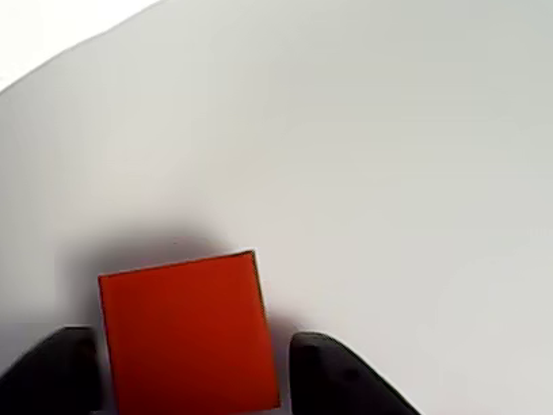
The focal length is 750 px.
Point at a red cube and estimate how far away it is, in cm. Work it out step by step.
Location: (190, 350)
Opposite edges: (110, 355), (267, 329)
Size in pixels = √((267 − 110)² + (355 − 329)²) = 159 px
Physical size ≈ 2.1 cm
Depth = focal length × physical size ÷ size in pixels = 750 × 2.1 ÷ 159 = 9.9 cm
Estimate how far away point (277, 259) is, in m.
0.119
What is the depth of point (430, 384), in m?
0.118
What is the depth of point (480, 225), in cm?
11.7
